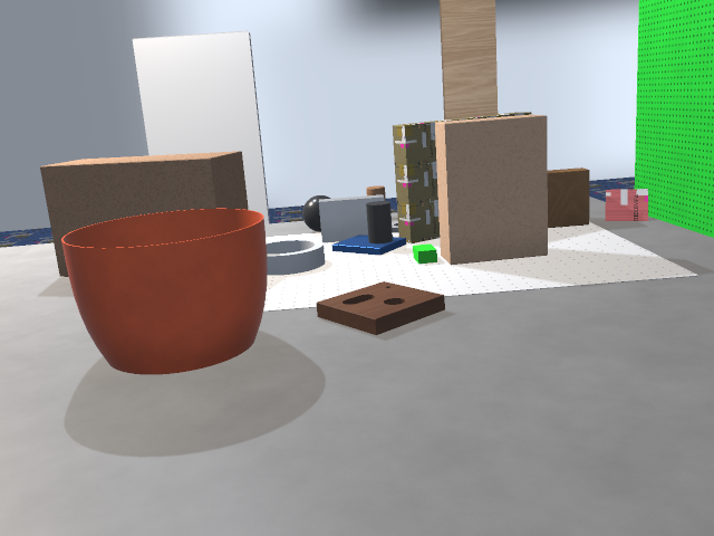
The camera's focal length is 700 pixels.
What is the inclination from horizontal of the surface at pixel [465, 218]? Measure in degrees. 90 deg
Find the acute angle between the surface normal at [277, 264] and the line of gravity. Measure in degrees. 90 deg
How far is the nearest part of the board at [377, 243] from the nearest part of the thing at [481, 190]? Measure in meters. 0.077m
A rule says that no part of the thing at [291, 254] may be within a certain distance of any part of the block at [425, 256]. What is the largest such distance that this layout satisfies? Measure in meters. 0.112m
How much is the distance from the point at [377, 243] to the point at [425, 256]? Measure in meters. 0.103m
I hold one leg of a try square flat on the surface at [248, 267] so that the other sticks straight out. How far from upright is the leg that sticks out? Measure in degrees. 87 deg
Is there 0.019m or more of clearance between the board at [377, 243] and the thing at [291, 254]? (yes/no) Yes
